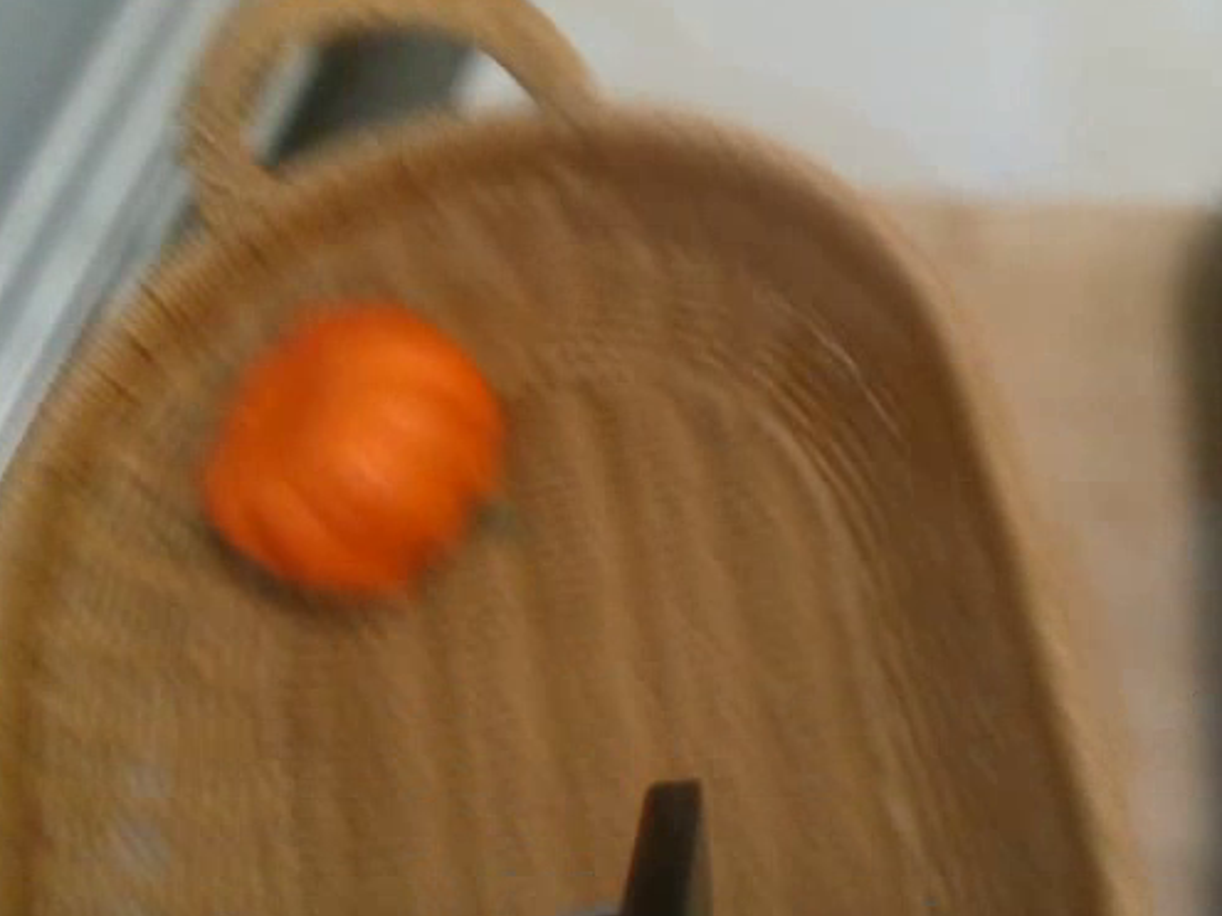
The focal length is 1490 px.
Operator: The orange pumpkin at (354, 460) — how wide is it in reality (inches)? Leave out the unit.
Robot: 3.0
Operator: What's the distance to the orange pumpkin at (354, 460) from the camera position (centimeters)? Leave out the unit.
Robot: 38.1
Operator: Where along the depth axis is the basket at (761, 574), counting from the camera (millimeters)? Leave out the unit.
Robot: 402
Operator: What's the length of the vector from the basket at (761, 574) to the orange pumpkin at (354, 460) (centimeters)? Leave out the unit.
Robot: 11.0
